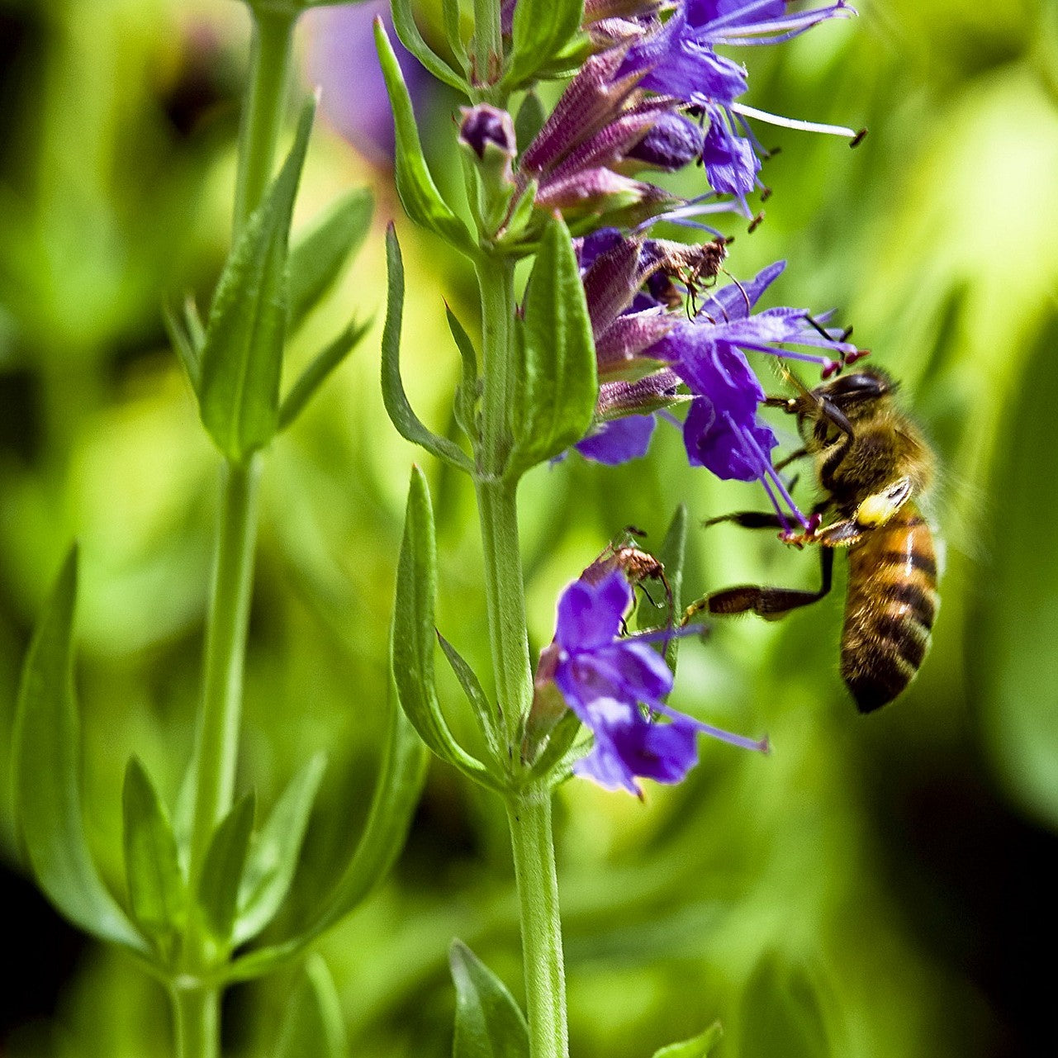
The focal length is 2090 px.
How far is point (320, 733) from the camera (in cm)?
16.7
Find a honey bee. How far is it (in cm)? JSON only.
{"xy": [862, 527], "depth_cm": 13.2}
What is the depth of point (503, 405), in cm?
10.1
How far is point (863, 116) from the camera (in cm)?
16.9
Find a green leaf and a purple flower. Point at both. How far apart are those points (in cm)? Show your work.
Green leaf: pixel (59, 776), depth ≈ 11.9 cm
Purple flower: pixel (735, 380), depth ≈ 10.5 cm
Difference in the image plane ≈ 4.3 cm
Depth difference = 11.9 − 10.5 = 1.4 cm
Total distance = √(difference in the image plane² + depth difference²) = √(4.3² + 1.4²) = 4.5 cm
